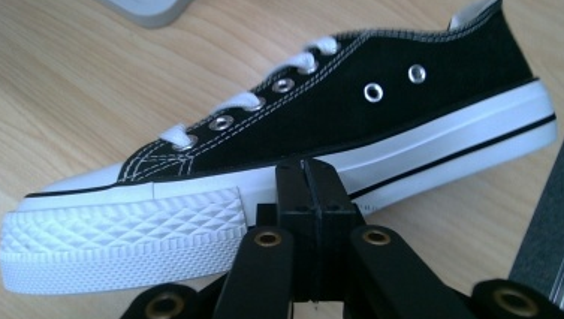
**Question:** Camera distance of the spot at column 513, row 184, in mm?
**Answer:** I'd estimate 208mm.

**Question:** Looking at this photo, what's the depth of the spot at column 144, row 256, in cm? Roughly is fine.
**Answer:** 10cm or so.

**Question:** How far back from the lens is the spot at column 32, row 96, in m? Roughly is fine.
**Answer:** Somewhere near 0.20m.

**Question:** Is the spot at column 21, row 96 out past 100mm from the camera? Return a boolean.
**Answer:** True

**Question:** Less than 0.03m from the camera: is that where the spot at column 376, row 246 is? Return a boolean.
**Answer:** False

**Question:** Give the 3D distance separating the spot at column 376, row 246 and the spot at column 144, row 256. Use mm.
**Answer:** Around 71mm, point to point.

